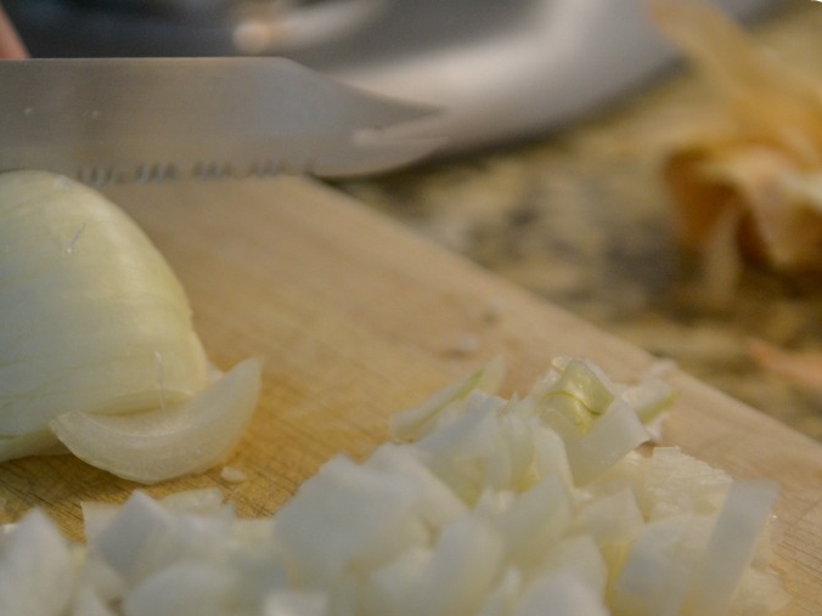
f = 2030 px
Prompt: Give the depth of the white onion at [22, 317] relative to the camera. I need it in centimeters.
Response: Approx. 34.3 cm.

Prompt: Estimate the camera's range to the onion slice. I need it in centimeters.
Response: Approx. 34.8 cm.

